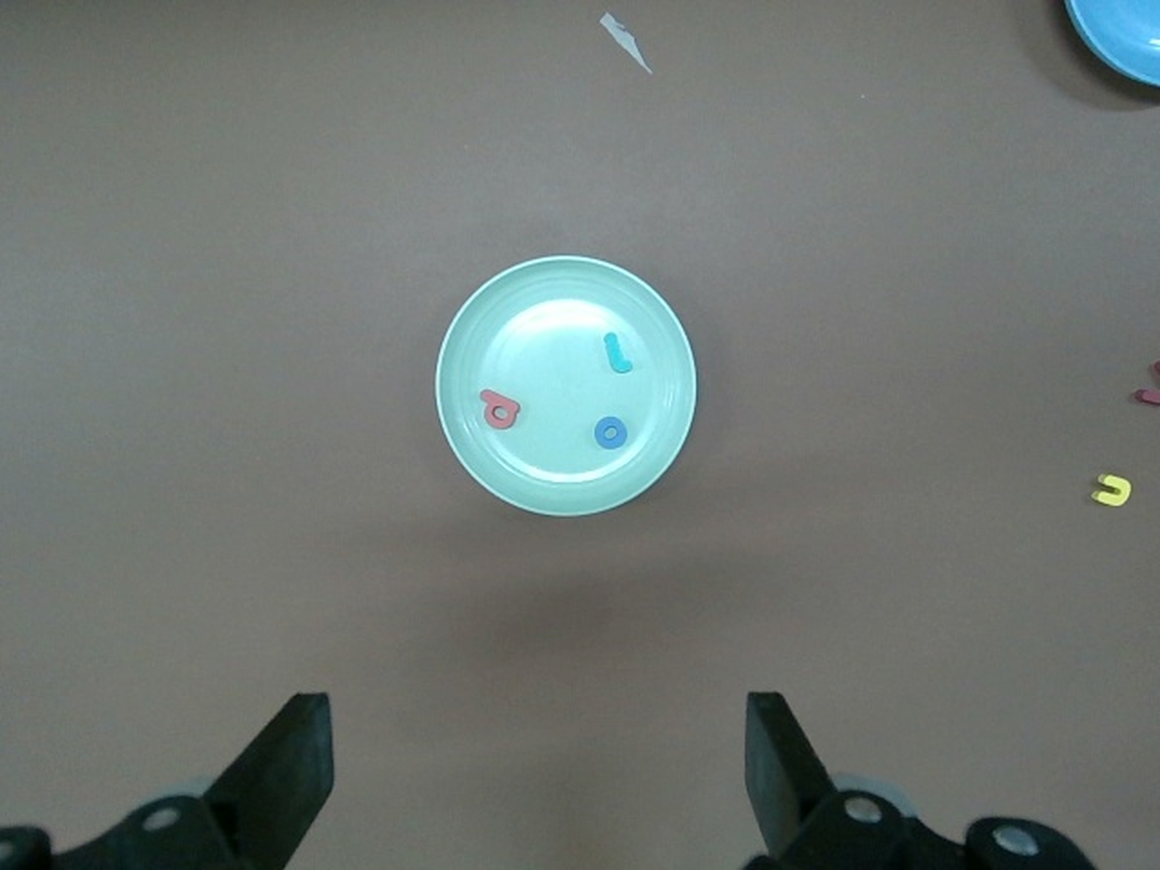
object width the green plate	7.7 in
